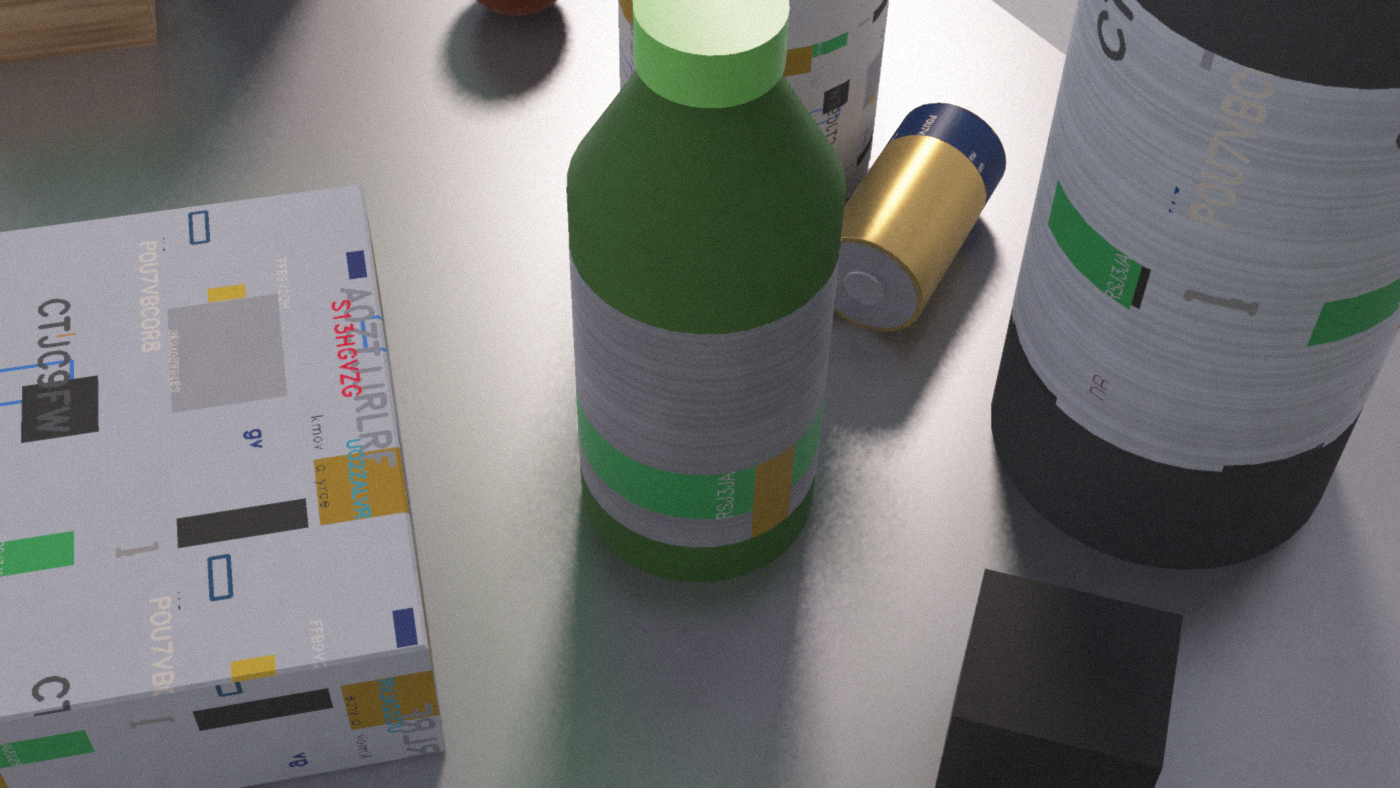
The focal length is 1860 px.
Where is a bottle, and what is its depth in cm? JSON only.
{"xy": [703, 294], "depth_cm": 37.5}
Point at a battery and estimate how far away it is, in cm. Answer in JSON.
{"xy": [914, 214], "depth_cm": 49.2}
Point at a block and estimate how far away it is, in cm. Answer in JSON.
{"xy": [1060, 690], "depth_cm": 38.6}
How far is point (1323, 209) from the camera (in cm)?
36.4
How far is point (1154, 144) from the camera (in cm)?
37.0
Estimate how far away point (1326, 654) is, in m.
0.445
